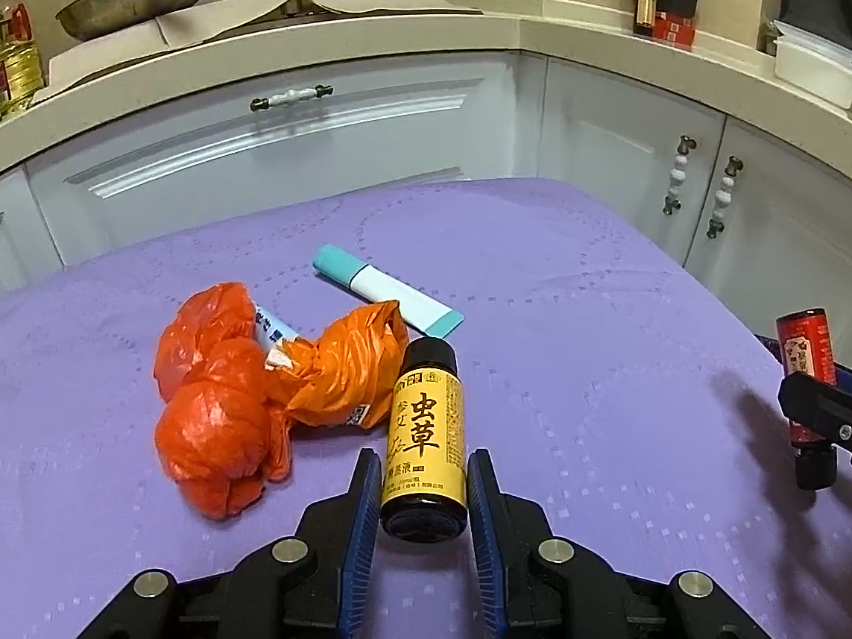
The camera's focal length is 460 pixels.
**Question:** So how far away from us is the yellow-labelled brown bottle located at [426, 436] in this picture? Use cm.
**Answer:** Maybe 12.7 centimetres.

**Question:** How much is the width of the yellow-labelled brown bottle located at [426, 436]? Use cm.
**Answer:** roughly 2.2 centimetres

